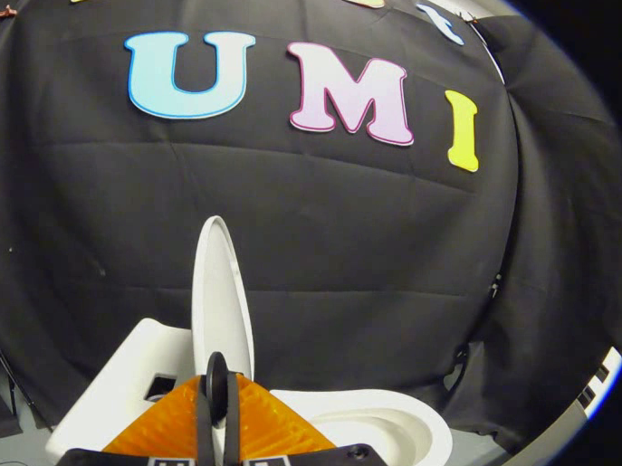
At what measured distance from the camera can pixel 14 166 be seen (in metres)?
0.454

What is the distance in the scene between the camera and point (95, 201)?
55.6 centimetres

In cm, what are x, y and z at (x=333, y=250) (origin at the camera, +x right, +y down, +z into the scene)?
(6.1, 5.0, 78.6)

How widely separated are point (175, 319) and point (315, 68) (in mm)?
857

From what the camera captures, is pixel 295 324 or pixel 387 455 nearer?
pixel 387 455

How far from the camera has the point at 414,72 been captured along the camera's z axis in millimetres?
781

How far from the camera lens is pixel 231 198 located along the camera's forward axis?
2.220ft

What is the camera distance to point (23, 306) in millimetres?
513

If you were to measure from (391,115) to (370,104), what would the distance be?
0.071m

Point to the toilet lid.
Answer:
(220, 293)

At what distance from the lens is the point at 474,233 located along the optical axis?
95.5 cm

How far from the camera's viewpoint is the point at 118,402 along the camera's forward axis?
0.228m

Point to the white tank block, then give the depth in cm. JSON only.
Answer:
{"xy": [122, 384], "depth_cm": 26.4}

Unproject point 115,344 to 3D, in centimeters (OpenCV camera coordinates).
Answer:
(-52.3, 35.6, 63.3)

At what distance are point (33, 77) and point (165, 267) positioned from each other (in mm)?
736

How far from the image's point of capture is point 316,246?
0.768m

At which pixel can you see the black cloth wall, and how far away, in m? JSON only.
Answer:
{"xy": [86, 221], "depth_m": 0.552}

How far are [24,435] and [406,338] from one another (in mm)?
1461

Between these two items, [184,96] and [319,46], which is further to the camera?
[319,46]
